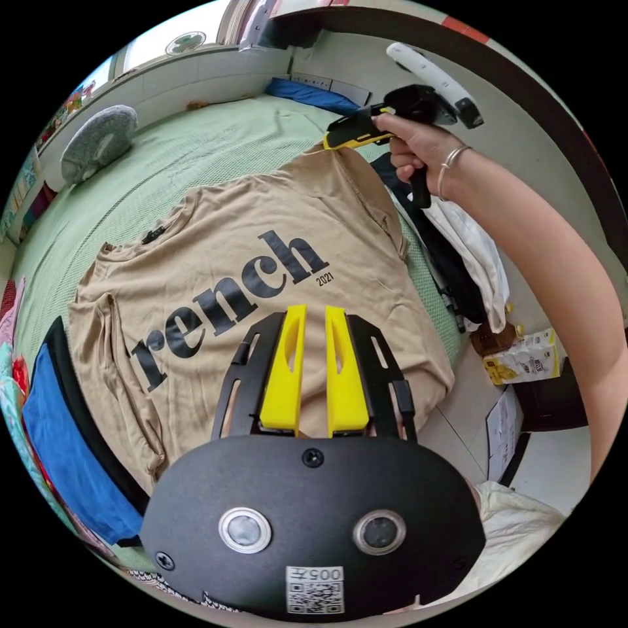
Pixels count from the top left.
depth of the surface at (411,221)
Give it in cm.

31.8 cm.

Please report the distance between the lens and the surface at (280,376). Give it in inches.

3.1 in.

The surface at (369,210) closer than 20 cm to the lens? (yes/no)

No.

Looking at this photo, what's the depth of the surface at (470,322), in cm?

29.8 cm.

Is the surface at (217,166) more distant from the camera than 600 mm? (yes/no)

No.

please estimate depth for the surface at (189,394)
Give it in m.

0.184 m.

